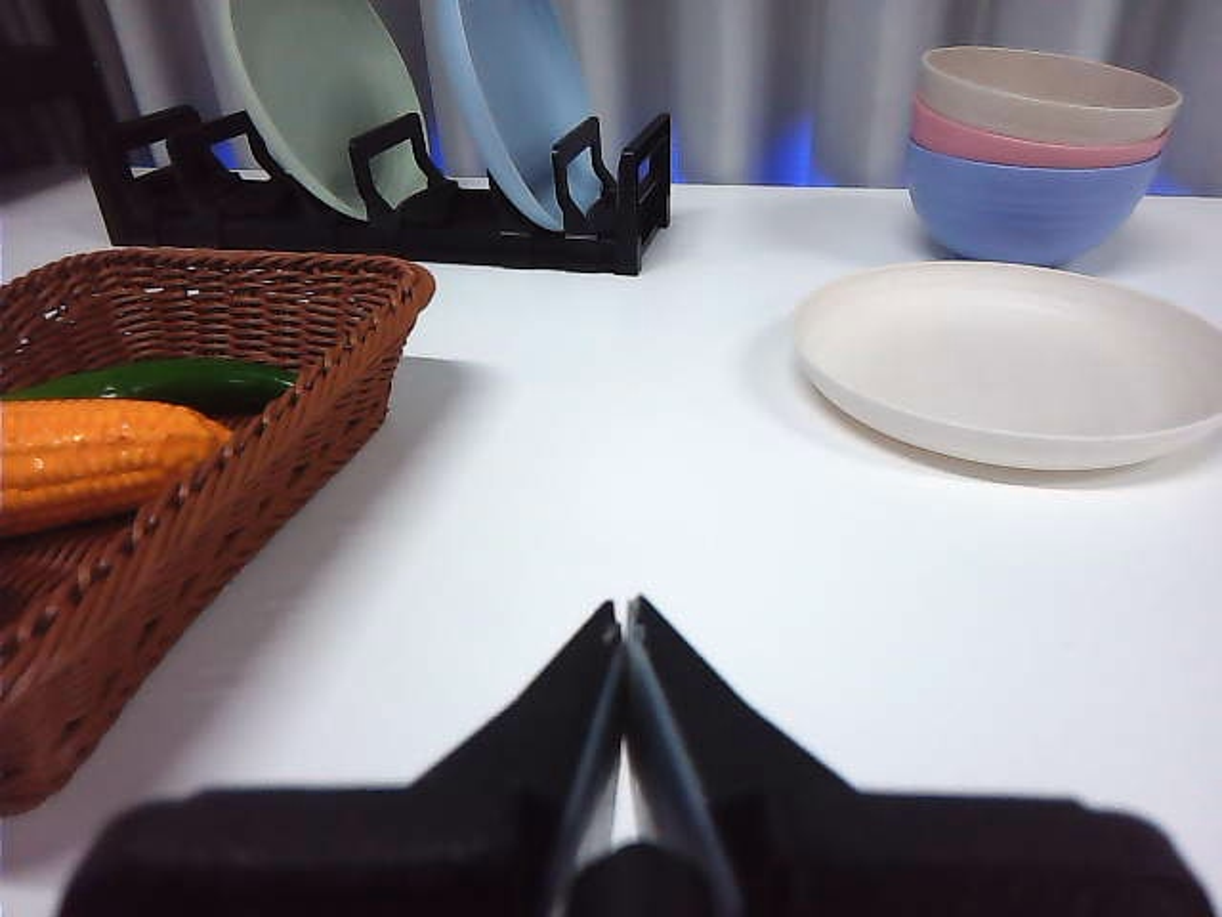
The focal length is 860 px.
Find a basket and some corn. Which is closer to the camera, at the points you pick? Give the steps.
Basket: pixel (100, 597), depth ≈ 20.7 cm
Corn: pixel (79, 459), depth ≈ 29.0 cm
Comparison: 20.7 < 29.0
Closer to the camera: basket
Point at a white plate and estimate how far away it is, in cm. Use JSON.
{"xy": [999, 363], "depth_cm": 43.0}
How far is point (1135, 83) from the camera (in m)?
0.526
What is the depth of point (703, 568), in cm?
31.0
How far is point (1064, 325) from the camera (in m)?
0.455
